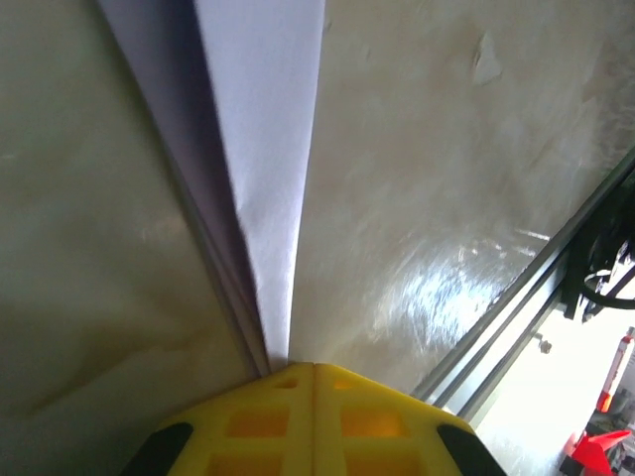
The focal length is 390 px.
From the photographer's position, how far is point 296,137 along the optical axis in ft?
0.234

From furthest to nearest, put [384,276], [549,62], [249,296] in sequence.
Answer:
[549,62] → [384,276] → [249,296]

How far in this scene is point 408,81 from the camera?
0.087 metres

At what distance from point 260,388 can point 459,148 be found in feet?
0.273

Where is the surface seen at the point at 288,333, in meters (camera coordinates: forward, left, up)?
(0.085, 0.005, -0.020)

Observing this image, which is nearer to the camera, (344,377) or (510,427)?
(344,377)

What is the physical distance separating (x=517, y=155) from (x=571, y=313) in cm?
17.9

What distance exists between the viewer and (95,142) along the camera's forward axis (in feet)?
0.163

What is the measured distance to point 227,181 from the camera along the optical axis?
0.212 feet

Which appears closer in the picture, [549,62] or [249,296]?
[249,296]

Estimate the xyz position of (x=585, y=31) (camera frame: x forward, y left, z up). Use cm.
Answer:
(14.7, -10.5, 8.0)

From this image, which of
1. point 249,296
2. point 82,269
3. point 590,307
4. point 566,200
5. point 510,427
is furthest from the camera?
point 590,307

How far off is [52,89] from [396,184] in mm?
72

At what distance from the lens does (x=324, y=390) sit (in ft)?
0.250

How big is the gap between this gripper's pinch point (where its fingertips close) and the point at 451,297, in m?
0.068

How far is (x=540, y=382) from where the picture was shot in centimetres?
29.6

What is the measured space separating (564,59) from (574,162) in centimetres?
6.5

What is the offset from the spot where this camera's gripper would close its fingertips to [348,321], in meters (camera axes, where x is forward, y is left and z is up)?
(0.006, -0.009, 0.014)

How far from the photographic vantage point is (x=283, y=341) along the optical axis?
8.4 cm

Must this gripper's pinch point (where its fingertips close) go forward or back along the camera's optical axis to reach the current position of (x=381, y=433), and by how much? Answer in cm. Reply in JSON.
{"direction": "back", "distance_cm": 2.1}

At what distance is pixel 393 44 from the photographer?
8.0 centimetres

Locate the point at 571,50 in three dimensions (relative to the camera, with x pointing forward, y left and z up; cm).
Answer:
(14.4, -9.7, 7.1)

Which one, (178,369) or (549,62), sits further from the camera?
(549,62)

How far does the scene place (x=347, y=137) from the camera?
8.0 cm

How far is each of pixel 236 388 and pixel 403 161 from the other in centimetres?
6.4

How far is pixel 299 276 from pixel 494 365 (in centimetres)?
16.5

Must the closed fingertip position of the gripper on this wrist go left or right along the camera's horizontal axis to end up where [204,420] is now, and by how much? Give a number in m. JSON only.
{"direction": "left", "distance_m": 0.019}
